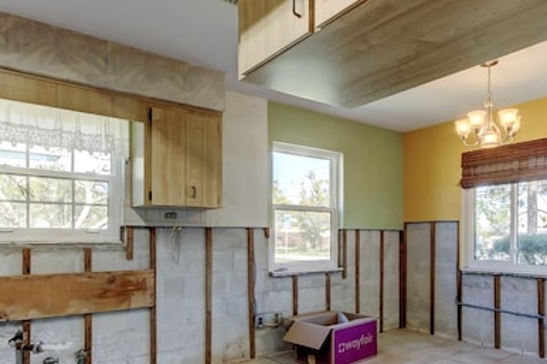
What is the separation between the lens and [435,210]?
531cm

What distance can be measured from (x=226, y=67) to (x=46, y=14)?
1.36 metres

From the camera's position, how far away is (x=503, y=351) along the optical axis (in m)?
4.28

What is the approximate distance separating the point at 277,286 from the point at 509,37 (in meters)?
3.51

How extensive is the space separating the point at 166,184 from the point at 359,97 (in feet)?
6.18

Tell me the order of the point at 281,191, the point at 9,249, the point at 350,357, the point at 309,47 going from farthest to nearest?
the point at 281,191 → the point at 350,357 → the point at 9,249 → the point at 309,47

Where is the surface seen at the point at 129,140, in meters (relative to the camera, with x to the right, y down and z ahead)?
(-1.23, -0.34, 3.70)

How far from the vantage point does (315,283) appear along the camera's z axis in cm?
478

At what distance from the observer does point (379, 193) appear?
5.50m

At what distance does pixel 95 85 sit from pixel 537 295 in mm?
4694

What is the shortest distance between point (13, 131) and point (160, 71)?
1.18 meters

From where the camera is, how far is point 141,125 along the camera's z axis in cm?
354

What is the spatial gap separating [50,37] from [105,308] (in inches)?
82.5

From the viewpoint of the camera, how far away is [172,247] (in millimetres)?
3868

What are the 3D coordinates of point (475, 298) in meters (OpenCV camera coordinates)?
(2.45, 1.41, 4.70)

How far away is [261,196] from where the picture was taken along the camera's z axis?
447 cm

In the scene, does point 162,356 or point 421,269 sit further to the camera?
point 421,269

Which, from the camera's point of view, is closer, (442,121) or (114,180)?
(114,180)

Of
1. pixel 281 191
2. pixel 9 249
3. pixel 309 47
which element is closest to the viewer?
pixel 309 47

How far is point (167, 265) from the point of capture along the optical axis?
3825mm

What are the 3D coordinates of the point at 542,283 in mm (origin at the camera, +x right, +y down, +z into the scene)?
(2872, 1089, 4114)

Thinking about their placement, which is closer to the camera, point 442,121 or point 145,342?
point 145,342

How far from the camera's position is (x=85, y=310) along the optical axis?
132 inches
